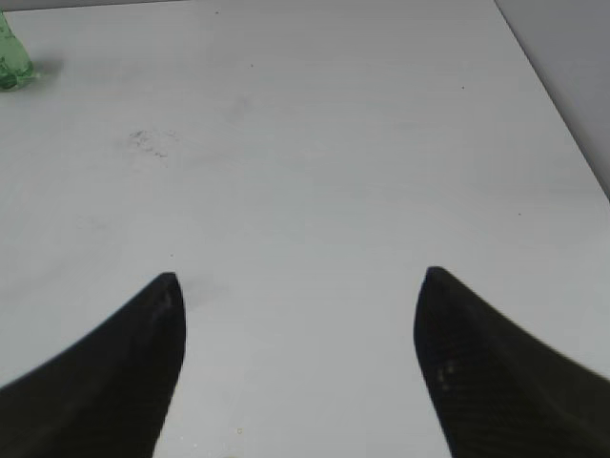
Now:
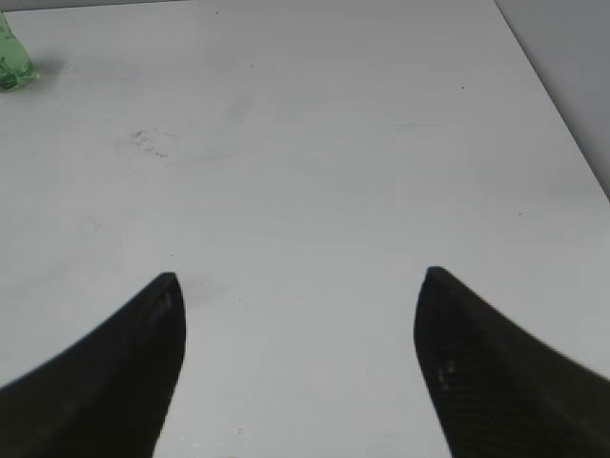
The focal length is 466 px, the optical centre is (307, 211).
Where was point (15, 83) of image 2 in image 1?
[15, 83]
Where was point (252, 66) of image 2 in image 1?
[251, 66]
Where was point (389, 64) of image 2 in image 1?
[389, 64]
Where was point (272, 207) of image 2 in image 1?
[271, 207]
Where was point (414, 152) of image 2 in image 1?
[413, 152]
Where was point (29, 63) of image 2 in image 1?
[29, 63]
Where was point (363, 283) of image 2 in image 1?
[363, 284]
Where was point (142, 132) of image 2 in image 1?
[142, 132]
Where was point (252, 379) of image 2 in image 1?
[251, 379]
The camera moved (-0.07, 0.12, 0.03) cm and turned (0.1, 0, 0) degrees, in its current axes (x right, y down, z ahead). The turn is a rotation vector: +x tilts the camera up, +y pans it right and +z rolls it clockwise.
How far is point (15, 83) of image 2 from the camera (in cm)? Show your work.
Match in image 1: (15, 83)
Lens distortion: small
Without the rotation = (15, 83) rotated by (-0.1, 0, 0) degrees = (15, 84)
Parallax in y = 84 - 83 = 1 px, too small to triangulate
Estimated depth ≈ 53.9 cm
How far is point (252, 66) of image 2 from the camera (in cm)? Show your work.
Match in image 1: (251, 66)
Lens distortion: small
Without the rotation = (251, 66) rotated by (-0.1, 0, 0) degrees = (251, 67)
Parallax in x = 251 - 252 = -1 px, too small to triangulate
Estimated depth ≈ 55.1 cm
